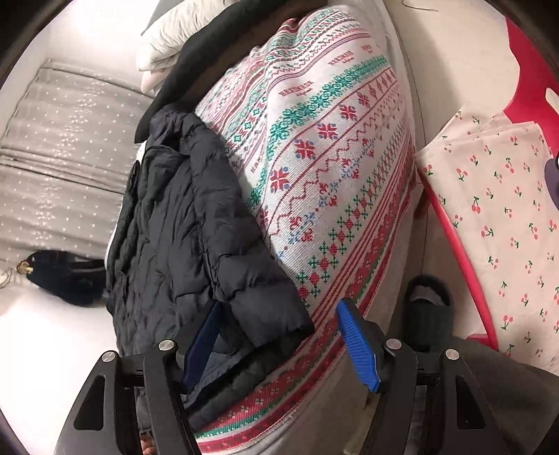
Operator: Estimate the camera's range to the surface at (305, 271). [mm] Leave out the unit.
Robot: 132
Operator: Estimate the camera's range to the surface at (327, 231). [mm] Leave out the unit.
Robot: 139
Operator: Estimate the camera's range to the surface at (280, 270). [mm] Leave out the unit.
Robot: 125
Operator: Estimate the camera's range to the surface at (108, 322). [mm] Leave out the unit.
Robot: 1564
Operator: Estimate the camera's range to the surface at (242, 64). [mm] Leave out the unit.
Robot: 289
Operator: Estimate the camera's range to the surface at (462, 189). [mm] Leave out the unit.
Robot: 163
